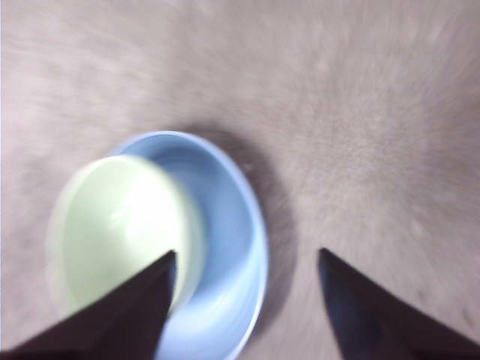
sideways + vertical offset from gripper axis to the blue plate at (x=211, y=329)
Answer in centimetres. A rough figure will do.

It's 3 centimetres left and 13 centimetres down in the gripper's frame.

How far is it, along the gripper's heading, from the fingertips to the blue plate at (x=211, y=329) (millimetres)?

I'd say 93 millimetres.

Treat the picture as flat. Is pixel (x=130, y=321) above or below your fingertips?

Pixel (x=130, y=321) appears below the fingertips in the picture.

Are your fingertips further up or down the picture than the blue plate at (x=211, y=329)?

The fingertips are further up in the picture.

